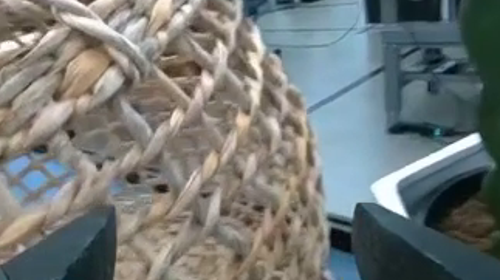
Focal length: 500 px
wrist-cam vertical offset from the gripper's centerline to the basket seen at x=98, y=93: 0.5 in up.
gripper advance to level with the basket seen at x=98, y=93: 2.2 in.
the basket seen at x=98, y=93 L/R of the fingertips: Left.
